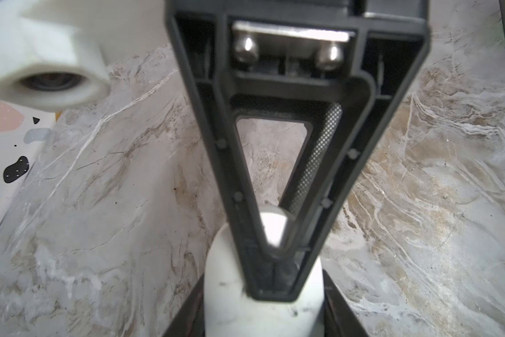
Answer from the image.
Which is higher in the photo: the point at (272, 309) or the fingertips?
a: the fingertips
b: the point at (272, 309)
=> a
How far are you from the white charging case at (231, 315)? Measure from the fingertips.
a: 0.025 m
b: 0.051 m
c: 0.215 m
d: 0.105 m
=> a
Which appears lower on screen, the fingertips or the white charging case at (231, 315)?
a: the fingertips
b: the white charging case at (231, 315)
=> b
